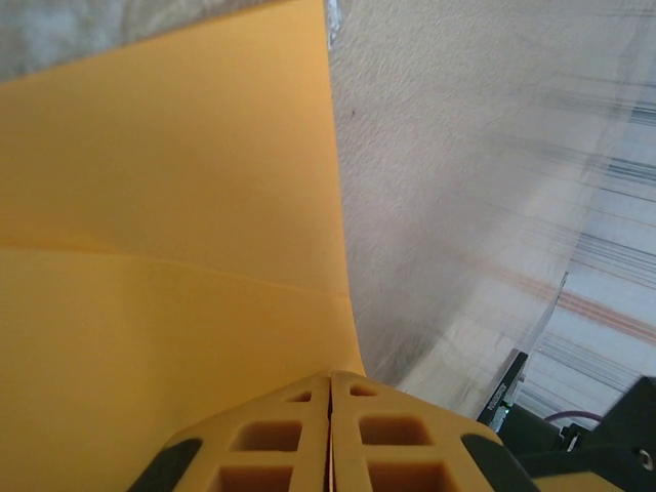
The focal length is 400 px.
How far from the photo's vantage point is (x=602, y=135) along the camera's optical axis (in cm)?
34.1

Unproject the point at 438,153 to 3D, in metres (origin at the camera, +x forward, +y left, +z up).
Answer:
(0.103, -0.029, 0.023)

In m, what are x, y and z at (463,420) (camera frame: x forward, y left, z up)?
(0.068, -0.024, -0.030)

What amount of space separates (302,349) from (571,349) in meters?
0.73

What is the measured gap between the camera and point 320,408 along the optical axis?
7.3cm

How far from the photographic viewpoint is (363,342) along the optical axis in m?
0.11

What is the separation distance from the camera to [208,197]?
5.4 centimetres

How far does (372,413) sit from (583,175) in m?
0.36

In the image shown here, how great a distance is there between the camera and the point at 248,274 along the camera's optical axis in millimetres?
65

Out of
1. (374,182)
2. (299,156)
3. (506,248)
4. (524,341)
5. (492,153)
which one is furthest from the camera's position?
(524,341)

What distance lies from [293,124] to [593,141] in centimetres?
34.3

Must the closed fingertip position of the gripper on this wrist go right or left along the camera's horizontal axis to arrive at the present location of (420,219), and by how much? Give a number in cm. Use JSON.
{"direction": "right", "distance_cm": 2.6}

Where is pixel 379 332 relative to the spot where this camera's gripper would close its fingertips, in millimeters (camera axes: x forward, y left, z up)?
(24, -16, 8)

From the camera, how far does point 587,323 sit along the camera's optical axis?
635 mm

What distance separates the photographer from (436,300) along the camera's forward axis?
148mm

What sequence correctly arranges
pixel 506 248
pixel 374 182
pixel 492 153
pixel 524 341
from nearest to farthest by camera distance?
1. pixel 374 182
2. pixel 492 153
3. pixel 506 248
4. pixel 524 341

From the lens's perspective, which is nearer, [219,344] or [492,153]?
[219,344]

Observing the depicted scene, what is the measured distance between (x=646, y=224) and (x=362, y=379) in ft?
2.03

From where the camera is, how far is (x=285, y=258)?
0.232ft

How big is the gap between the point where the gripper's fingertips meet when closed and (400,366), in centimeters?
5.8

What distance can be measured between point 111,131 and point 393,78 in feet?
0.17

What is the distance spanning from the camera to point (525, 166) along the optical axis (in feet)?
0.58

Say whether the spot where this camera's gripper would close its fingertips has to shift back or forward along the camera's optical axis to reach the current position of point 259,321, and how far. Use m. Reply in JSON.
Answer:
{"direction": "back", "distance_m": 0.023}

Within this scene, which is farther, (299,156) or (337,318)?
(337,318)

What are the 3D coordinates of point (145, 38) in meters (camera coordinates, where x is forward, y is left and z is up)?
(0.040, 0.018, 0.021)

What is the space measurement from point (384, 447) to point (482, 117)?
0.315 feet

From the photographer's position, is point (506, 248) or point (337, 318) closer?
point (337, 318)
